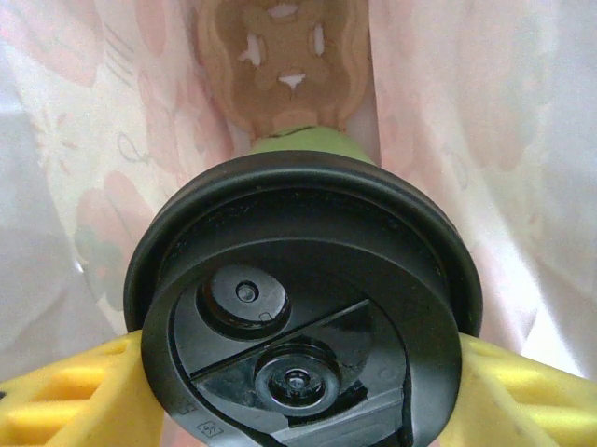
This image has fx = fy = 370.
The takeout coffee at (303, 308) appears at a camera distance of 7.3 cm.
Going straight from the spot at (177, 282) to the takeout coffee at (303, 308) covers 2.5 cm.
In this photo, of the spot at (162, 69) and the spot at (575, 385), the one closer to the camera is the spot at (575, 385).
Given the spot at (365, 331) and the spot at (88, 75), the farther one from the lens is the spot at (88, 75).
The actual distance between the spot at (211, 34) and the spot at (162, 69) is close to 6.0 cm.
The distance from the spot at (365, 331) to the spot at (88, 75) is 11.8 cm.
